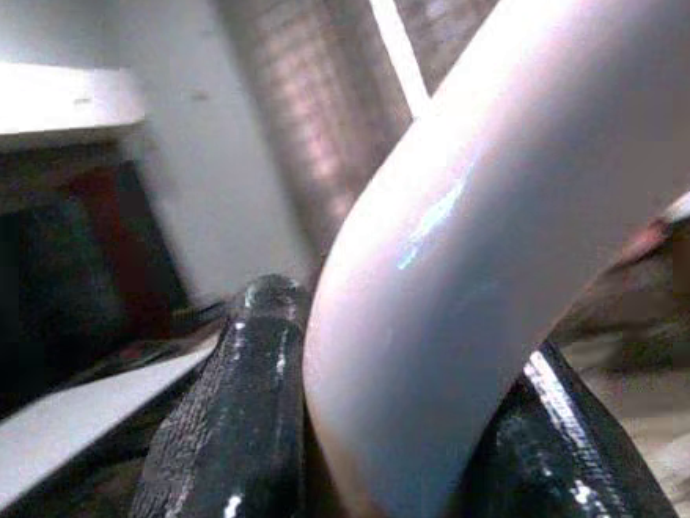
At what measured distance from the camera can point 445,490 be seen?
64 mm

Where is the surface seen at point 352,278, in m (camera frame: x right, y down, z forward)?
(0.001, 0.002, 0.064)

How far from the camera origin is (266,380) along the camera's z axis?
65mm

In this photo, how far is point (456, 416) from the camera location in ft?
0.201

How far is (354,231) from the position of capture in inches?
2.63

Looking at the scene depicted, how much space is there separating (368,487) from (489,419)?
14 millimetres

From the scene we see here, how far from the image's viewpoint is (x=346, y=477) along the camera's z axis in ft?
0.212

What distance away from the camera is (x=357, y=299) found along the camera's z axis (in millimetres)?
63

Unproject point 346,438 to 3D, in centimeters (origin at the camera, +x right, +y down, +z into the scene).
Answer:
(0.0, 1.8, 6.4)

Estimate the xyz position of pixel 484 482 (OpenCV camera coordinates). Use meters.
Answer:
(0.013, 0.022, 0.063)

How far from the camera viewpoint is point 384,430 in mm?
62

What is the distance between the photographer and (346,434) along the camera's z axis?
0.209 feet

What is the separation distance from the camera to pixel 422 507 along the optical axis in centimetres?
6.4
